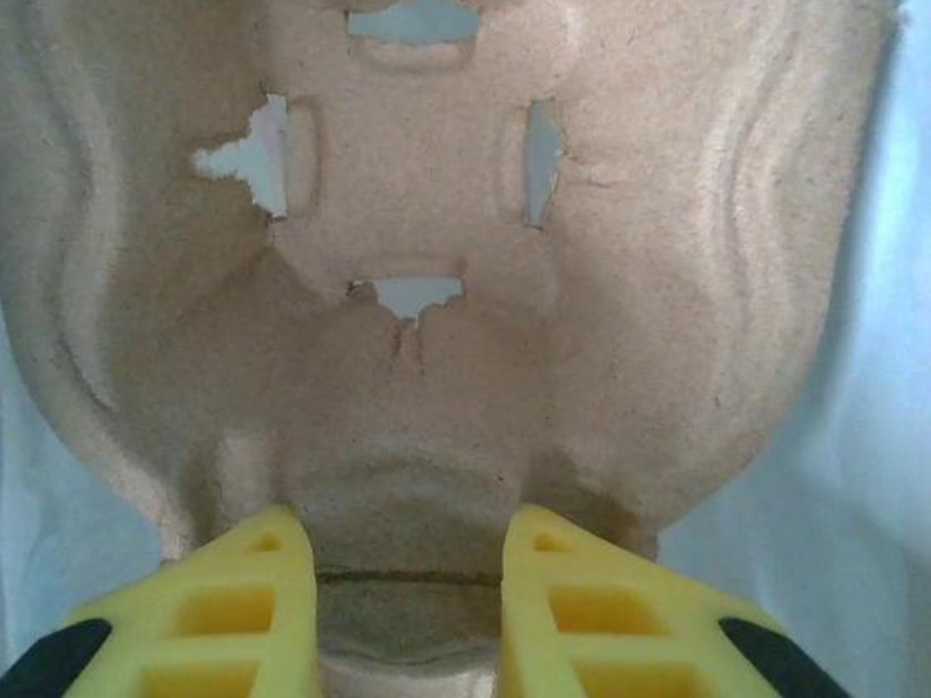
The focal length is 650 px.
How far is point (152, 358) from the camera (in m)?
0.089
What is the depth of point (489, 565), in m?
0.083
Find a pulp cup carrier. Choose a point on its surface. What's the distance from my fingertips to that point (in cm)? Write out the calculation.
Where the fingertips would meet: at (411, 547), depth: about 9.3 cm
Pulp cup carrier: at (416, 150), depth: about 10.9 cm
Ahead = object depth - fingertip depth = 10.9 - 9.3 = 1.6 cm
Right of the fingertips: about 0.1 cm
Down from the fingertips: about -6.1 cm
Total distance = sqrt(ahead^2 + right^2 + down^2) = sqrt(1.6^2 + 0.1^2 + (-6.1)^2) = 6.3 cm
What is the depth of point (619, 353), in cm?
9.4
